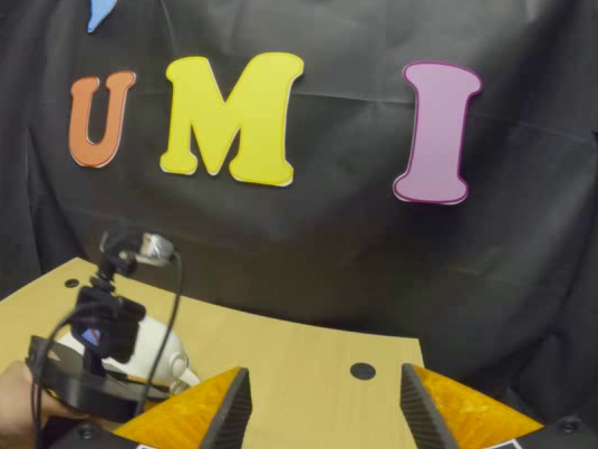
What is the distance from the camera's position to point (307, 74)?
0.673 m

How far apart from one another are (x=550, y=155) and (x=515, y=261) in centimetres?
28.6

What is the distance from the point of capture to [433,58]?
618mm

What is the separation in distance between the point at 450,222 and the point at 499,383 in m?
0.605

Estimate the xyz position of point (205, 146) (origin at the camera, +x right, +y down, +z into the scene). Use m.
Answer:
(-0.201, -0.192, 0.763)

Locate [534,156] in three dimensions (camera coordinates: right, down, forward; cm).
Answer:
(50.6, -17.4, 66.4)

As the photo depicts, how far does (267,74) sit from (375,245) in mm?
459

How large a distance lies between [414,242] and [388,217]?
8.7 centimetres

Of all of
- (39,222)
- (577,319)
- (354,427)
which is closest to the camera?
(354,427)

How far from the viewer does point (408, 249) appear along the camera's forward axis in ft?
2.459

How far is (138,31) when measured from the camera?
2.513 ft

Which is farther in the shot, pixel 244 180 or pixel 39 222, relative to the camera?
pixel 39 222

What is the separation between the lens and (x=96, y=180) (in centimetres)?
88.8

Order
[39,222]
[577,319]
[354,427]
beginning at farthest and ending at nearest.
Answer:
[39,222] → [577,319] → [354,427]

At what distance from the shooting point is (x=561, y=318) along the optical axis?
783 millimetres

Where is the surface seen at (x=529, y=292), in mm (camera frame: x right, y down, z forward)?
(556, 178, 747)

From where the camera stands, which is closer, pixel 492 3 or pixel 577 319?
pixel 492 3

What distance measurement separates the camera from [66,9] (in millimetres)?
815

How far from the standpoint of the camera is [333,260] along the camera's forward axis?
78.3 centimetres

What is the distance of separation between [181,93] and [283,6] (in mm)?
315

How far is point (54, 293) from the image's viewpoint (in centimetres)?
80.6

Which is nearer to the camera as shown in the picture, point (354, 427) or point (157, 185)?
point (354, 427)

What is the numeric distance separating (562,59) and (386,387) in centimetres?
91.2
